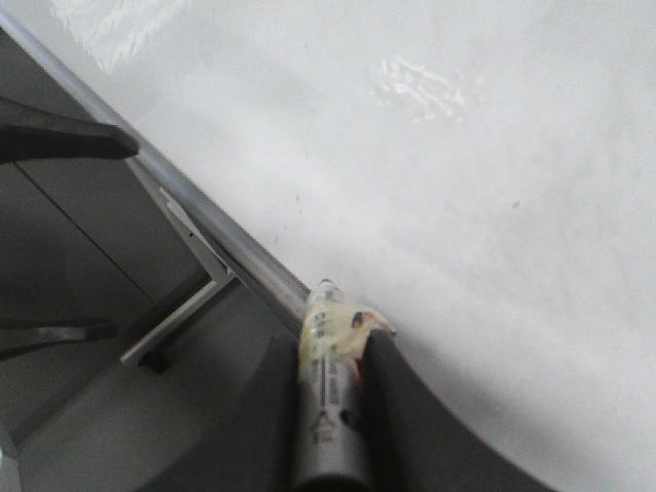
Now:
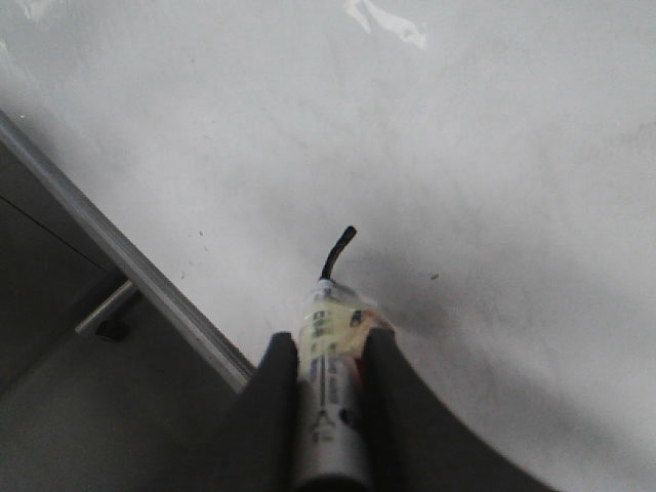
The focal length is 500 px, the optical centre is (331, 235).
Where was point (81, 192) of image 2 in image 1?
[186, 176]
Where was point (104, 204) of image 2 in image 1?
[207, 184]
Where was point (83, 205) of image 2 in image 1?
[187, 187]
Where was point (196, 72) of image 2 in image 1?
[307, 56]
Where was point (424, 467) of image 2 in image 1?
on the gripper
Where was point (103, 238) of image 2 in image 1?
[203, 214]
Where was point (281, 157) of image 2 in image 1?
[379, 118]
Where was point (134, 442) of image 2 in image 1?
hidden
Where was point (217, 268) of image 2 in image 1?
[310, 227]
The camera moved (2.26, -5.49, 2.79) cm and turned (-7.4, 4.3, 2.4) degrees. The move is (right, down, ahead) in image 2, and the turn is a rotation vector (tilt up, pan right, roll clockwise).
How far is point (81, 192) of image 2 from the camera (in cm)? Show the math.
Match in image 1: (186, 176)
Lens distortion: small
With the camera's turn undone = (186, 176) rotated by (7.4, -4.3, -2.4) degrees = (136, 114)
Disparity in y = 114 − 192 = -78 px
Pixels from centre = 114 − 235 = -121 px
Depth = (focal length × move down − pixels from centre × move ahead) / disparity = (500 × (-5.49) − (-121) × 2.79) / (-78) = (-2745 − (-337.59)) / (-78) = -2407.41 / (-78) = 30.9 cm
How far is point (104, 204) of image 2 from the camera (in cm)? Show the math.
Match in image 1: (207, 184)
Lens distortion: small
With the camera's turn undone = (207, 184) rotated by (7.4, -4.3, -2.4) degrees = (160, 122)
Disparity in y = 122 − 204 = -82 px
Pixels from centre = 122 − 235 = -113 px
Depth = (focal length × move down − pixels from centre × move ahead) / disparity = (500 × (-5.49) − (-113) × 2.79) / (-82) = (-2745 − (-315.27)) / (-82) = -2429.73 / (-82) = 29.6 cm
